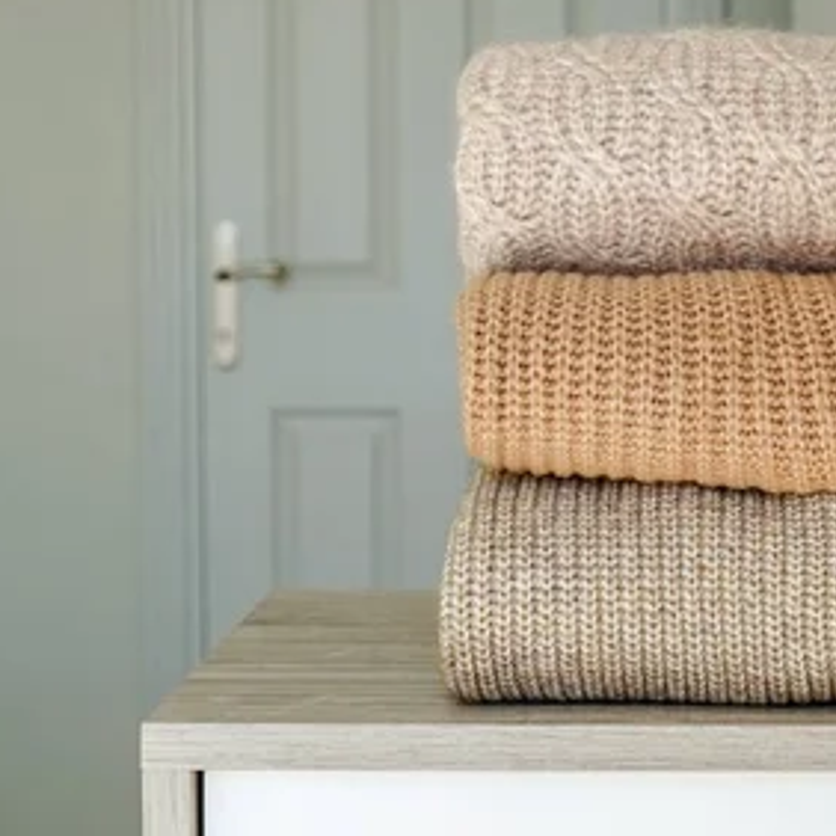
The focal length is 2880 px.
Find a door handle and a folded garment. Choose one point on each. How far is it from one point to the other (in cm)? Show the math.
Door handle: at (232, 294), depth ≈ 399.0 cm
Folded garment: at (831, 591), depth ≈ 129.9 cm
Difference across the image ≈ 57.5 cm
Depth difference = 399.0 - 129.9 = 269.1 cm
Straight-line distance = √(difference across the image² + depth difference²) = √(57.5² + 269.1²) = 275.2 cm
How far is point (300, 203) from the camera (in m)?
3.999
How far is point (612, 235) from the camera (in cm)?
138.2
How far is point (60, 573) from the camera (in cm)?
399.9
